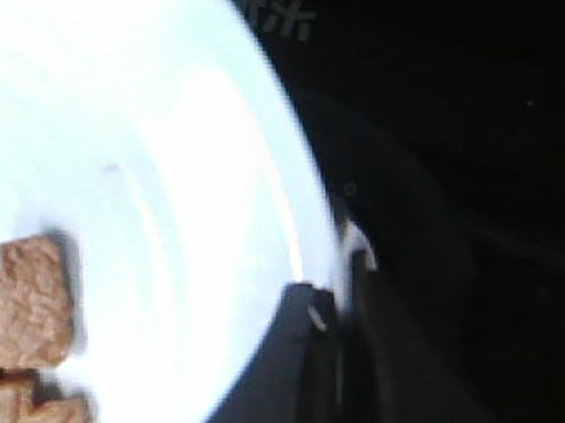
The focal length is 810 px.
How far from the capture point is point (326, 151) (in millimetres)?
201

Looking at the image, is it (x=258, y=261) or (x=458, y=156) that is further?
(x=458, y=156)

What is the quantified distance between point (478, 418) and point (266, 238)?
0.160ft

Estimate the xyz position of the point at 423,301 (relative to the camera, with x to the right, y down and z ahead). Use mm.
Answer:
(34, 21, 196)

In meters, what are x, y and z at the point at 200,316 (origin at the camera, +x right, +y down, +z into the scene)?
(-0.013, 0.017, 0.137)

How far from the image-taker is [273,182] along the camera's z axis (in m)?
0.12

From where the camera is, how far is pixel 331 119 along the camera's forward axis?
8.11 inches

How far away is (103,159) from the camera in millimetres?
144

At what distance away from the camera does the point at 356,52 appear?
8.20 inches

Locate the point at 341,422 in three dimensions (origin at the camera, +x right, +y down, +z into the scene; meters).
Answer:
(0.007, 0.026, 0.105)

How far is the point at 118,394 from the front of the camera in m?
0.15

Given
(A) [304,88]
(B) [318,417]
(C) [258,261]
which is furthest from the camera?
(A) [304,88]

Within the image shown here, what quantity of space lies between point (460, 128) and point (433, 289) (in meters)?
0.04

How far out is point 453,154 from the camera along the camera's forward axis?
198 mm

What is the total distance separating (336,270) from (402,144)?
3.78 inches

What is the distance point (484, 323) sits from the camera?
0.19 metres

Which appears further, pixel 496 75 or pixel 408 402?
pixel 496 75

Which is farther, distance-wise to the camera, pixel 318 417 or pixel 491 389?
pixel 491 389

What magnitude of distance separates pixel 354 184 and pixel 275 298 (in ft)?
0.29

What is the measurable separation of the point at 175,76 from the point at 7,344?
0.06 m

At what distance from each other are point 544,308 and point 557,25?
0.224ft

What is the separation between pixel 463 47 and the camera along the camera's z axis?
0.20m

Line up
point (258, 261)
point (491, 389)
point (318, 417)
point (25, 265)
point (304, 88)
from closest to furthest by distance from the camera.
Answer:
point (318, 417) → point (258, 261) → point (25, 265) → point (491, 389) → point (304, 88)
